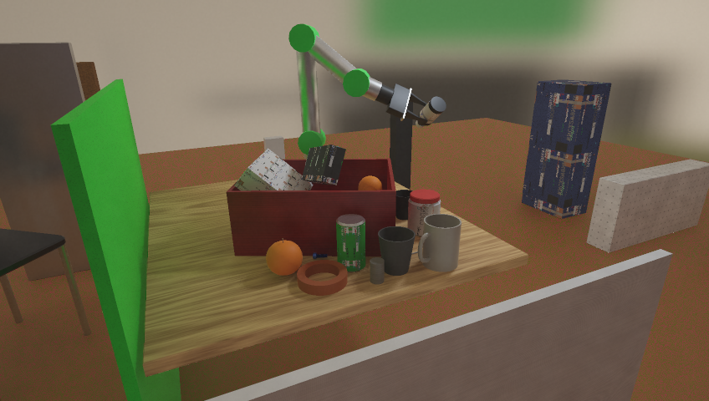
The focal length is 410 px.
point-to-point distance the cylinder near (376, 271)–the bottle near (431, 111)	587 mm
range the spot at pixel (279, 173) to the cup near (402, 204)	365 mm
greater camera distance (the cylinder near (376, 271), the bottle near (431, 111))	the bottle
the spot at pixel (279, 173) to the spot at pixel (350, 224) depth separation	201 mm
